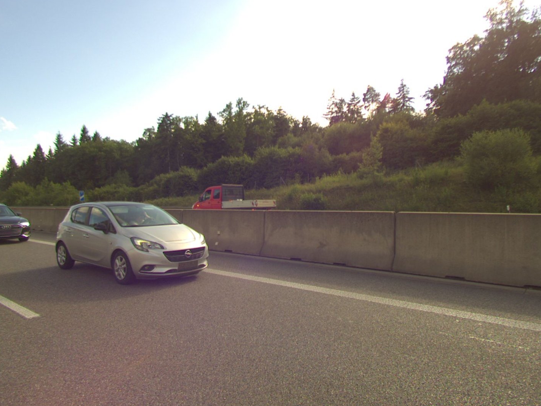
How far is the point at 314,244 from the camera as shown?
351 inches

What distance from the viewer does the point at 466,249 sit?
22.6ft

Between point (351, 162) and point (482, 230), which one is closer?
point (482, 230)

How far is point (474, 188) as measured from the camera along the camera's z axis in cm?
2755

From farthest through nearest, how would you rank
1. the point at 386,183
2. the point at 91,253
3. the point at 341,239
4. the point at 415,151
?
the point at 415,151, the point at 386,183, the point at 341,239, the point at 91,253

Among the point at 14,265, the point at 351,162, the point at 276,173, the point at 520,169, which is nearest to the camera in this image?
the point at 14,265

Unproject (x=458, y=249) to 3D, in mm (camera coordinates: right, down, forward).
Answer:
(3377, 819, 6958)

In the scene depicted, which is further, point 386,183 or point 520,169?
point 386,183

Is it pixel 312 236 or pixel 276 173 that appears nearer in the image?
pixel 312 236

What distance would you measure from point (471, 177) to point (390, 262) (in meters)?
22.4

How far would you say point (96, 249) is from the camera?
7.29 m

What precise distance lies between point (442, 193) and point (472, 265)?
23.8 metres

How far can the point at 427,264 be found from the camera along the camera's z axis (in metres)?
7.27

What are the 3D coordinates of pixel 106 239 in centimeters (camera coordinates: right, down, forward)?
(-301, 66, 691)

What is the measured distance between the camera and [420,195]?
28793 millimetres

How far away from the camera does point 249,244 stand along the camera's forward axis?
10.2m

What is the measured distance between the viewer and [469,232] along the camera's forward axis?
686cm

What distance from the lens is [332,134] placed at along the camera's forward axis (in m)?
63.9

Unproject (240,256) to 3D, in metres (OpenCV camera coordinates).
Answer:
(-0.81, 1.38, 10.09)

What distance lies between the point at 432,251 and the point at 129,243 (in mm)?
5552

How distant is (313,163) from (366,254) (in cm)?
3878

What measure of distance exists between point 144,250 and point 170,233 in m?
0.66

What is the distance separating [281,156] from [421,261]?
41.1 meters
